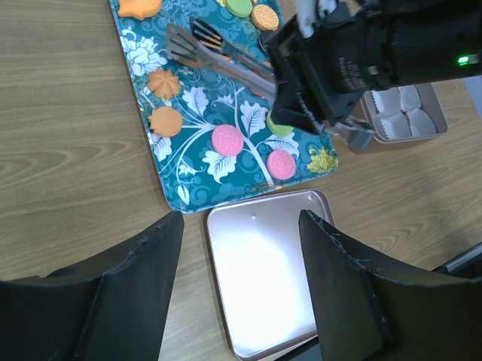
The off-center distance of the orange cookie at (166, 119) from the gripper centerline is 9 centimetres left.
The gripper's remaining advance to be level with the tan cookie at (265, 18) is 42 centimetres.
Straight-line range from the fingertips to the teal tray at (201, 180): 23 centimetres.
The tan cookie at (265, 18) is positioned to the gripper's right.
